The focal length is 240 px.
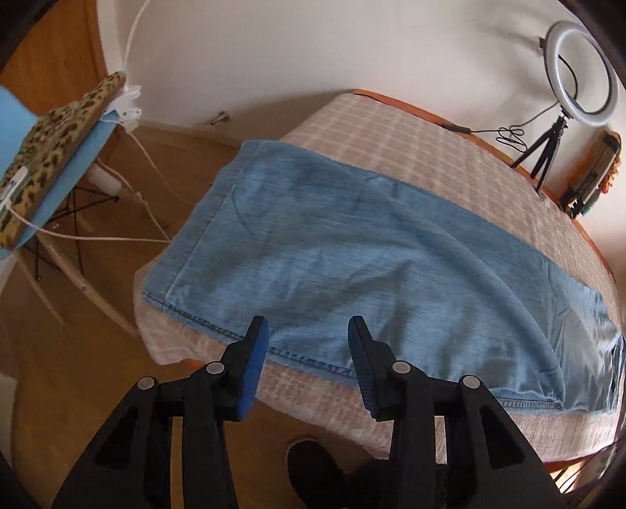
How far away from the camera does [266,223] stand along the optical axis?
224 mm

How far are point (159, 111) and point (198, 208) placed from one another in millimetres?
1154

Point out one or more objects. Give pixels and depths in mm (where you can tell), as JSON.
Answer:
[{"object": "leopard-print cushion", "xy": [51, 156]}, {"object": "checked bed cover", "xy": [391, 129], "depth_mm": 364}, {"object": "dark slipper", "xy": [313, 466]}]

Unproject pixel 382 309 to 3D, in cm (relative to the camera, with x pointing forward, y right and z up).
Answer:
(18.7, 6.1, -4.1)

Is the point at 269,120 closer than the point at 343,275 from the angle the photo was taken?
No

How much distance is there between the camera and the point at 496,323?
0.181m

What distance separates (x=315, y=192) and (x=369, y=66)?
479 mm

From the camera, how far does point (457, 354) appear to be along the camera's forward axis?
0.167 meters

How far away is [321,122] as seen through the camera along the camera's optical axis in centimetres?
36.1

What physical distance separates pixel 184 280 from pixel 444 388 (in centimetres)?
20.6

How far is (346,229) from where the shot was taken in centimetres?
22.6

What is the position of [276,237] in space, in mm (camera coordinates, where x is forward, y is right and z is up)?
(217, -29, 20)

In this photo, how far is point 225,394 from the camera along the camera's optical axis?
67 millimetres

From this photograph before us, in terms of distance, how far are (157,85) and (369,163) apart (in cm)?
114.2

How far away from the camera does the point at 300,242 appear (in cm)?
21.4

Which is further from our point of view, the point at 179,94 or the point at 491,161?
the point at 179,94

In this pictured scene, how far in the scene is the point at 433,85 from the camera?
15.95 inches

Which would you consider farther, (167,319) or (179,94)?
(179,94)
